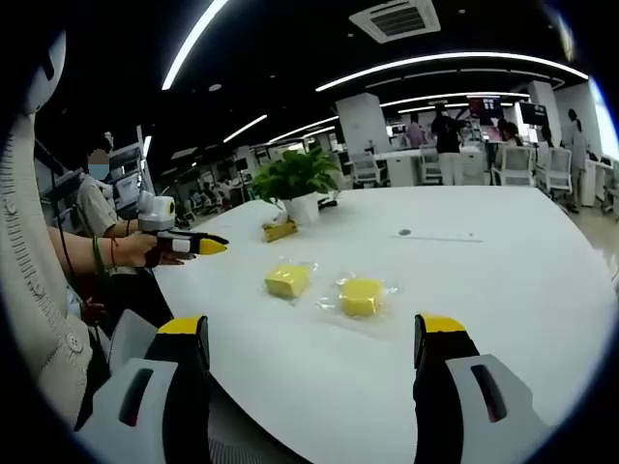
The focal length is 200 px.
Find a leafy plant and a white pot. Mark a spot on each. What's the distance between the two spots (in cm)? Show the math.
Leafy plant: pixel (300, 174), depth ≈ 79.9 cm
White pot: pixel (302, 208), depth ≈ 84.5 cm
Difference across the image ≈ 13.3 cm
Depth difference = 84.5 - 79.9 = 4.6 cm
Distance = sqrt(difference across the image^2 + depth difference^2) = sqrt(13.3^2 + 4.6^2) = 14.1 cm
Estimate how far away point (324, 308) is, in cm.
38.5
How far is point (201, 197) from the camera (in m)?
5.265
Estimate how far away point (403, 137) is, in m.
4.667
